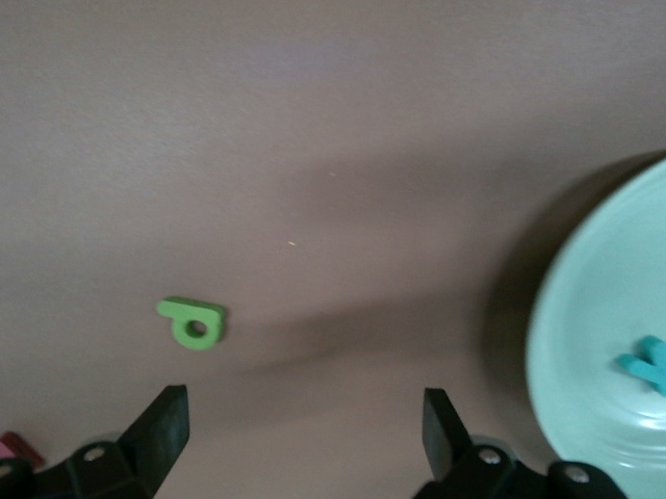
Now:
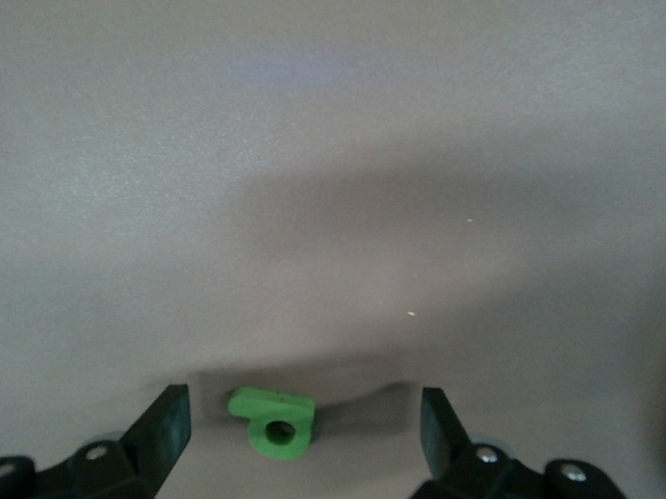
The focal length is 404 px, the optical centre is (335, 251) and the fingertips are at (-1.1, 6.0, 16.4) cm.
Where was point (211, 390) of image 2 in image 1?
[147, 297]
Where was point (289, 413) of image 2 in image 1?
[203, 315]
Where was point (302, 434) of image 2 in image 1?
[213, 331]
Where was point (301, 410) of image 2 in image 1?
[212, 313]
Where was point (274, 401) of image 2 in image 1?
[192, 306]
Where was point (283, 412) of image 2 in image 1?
[198, 314]
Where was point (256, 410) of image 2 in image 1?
[177, 311]
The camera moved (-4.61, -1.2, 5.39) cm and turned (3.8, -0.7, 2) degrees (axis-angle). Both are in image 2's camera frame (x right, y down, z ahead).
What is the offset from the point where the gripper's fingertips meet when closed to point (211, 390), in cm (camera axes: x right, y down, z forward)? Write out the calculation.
In image 1: (147, 297)
Lens distortion: small
Without the rotation = (147, 297) rotated by (-3.8, 0.7, -2) degrees = (153, 331)
Parallax in y = 331 - 390 = -59 px
Pixels from centre = 331 - 251 = 80 px
Depth = (focal length · move down - pixels from centre · move ahead) / parallax = (404 · (-1.2) - 80 · 5.39) / (-59) = (-484.8 - 431.2) / (-59) = -916 / (-59) = 15.5 cm
Right of the camera = (x - centre x) · depth / focal length = (211 - 335) · 15.5 / 404 = -4.8 cm
Down from the camera = (y - centre y) · depth / focal length = (390 - 251) · 15.5 / 404 = 5.3 cm
Offset = (right, down, depth) - fingertips = (-4.8, 5.3, 15.5) - (-1.1, 6.0, 16.4) = (-3.7, -0.7, -0.9) cm
Would closing now pinch that exact spot? maybe
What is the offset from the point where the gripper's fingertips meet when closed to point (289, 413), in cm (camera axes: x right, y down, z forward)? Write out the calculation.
In image 1: (203, 315)
Lens distortion: small
Without the rotation = (203, 315) rotated by (-3.8, 0.7, -2) degrees = (210, 347)
Parallax in x = 210 - 289 = -79 px
Pixels from centre = 210 - 335 = -125 px
Depth = (focal length · move right - pixels from centre · move ahead) / parallax = (404 · (-4.61) - (-125) · 5.39) / (-79) = (-1862.44 - (-673.75)) / (-79) = -1188.69 / (-79) = 15.0 cm
Right of the camera = (x - centre x) · depth / focal length = (289 - 335) · 15.0 / 404 = -1.7 cm
Down from the camera = (y - centre y) · depth / focal length = (413 - 251) · 15.0 / 404 = 6.0 cm
Offset = (right, down, depth) - fingertips = (-1.7, 6.0, 15.0) - (-1.1, 6.0, 16.4) = (-0.6, 0.0, -1.4) cm
Would closing now pinch that exact spot? yes
